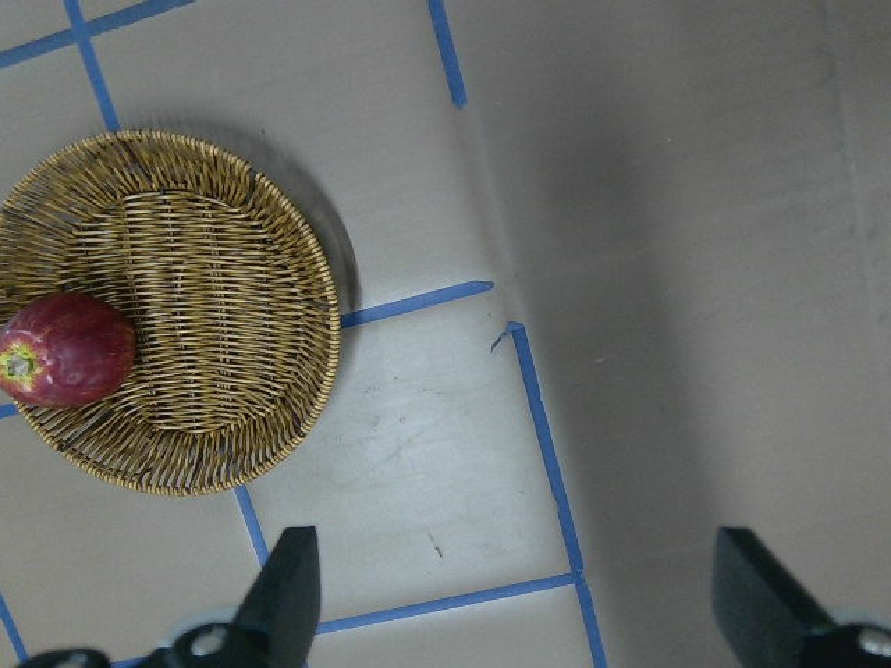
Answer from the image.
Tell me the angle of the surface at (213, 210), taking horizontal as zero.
roughly 3 deg
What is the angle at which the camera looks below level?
roughly 77 deg
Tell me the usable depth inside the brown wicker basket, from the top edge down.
roughly 32 mm
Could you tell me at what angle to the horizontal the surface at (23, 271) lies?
roughly 34 deg
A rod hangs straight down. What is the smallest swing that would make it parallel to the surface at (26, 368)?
roughly 74 deg
